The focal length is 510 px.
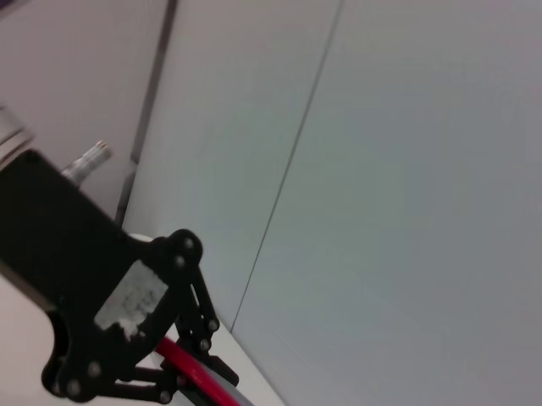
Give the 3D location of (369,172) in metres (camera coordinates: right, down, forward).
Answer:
(0.082, -0.028, 0.455)

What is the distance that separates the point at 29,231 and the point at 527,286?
297 millimetres

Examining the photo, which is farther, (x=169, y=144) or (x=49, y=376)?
(x=169, y=144)

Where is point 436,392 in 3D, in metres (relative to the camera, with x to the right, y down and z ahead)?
(0.117, 0.138, 0.380)

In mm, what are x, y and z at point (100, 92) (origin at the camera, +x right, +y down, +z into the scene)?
(-276, -175, 810)

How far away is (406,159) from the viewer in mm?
423

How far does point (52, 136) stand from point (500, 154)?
2.206 feet

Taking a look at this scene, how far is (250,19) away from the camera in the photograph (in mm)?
628

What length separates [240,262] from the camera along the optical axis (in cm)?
61.3

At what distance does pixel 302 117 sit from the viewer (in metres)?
0.535

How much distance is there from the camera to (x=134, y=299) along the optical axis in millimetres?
199

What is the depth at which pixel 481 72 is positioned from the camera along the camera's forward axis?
0.374m

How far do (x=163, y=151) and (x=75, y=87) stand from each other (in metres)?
0.160

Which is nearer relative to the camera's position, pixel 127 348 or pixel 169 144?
pixel 127 348

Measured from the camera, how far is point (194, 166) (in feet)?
2.375

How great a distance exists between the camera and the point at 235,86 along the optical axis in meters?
0.648

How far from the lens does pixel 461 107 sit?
386mm

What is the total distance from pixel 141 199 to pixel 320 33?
47.3 cm

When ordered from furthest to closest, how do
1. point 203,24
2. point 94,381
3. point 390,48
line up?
point 203,24, point 390,48, point 94,381

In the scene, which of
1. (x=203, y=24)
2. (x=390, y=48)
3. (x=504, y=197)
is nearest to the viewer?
(x=504, y=197)

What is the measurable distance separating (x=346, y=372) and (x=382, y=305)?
0.246 ft

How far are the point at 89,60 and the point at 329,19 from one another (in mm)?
426

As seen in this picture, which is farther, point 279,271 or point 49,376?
point 279,271
